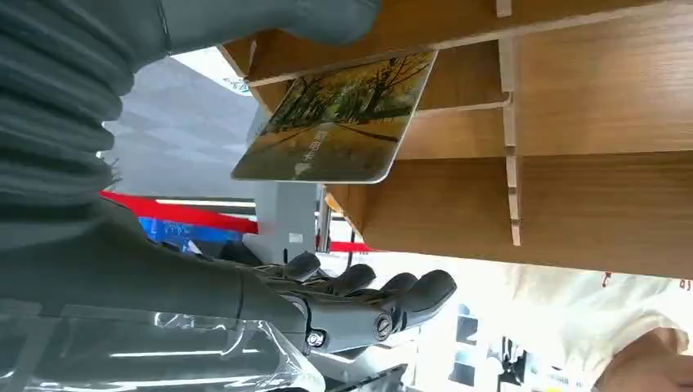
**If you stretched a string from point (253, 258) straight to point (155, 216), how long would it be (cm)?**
Close to 33.8 cm.

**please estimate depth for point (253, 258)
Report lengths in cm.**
Roughly 115.2 cm from the viewpoint.

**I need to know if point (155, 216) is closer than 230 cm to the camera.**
Yep

